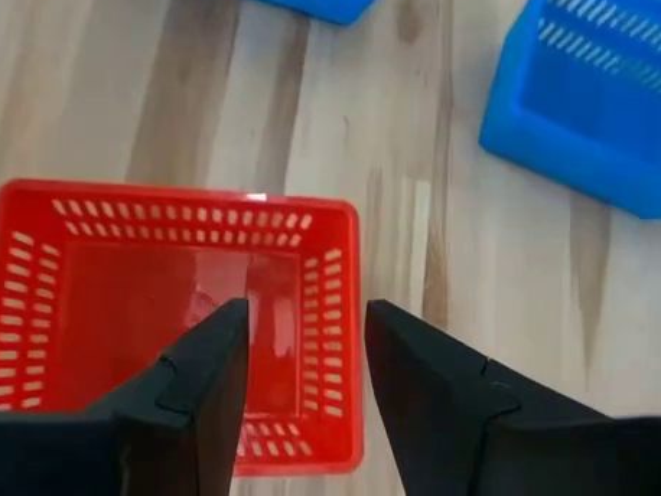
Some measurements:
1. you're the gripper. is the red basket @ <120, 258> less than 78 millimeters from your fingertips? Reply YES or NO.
NO
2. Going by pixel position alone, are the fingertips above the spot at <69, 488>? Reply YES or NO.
YES
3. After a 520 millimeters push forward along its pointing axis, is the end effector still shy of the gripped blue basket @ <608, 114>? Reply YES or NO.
NO
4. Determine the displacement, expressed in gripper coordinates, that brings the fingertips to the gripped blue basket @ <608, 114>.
218 millimeters right, then 29 millimeters up, then 231 millimeters forward
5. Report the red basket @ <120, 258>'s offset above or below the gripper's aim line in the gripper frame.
37 millimeters down
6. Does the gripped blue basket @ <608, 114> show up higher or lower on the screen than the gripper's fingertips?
higher
